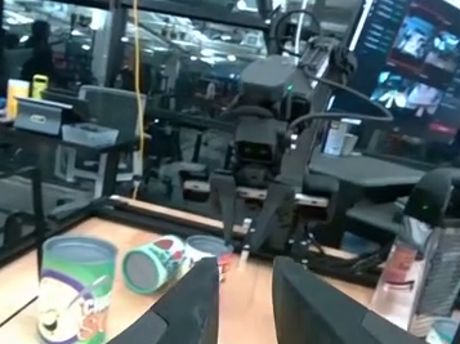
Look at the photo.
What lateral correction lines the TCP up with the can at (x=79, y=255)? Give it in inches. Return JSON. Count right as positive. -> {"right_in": -4.8}
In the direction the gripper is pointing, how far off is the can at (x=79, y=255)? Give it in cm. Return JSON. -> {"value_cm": 23.1}
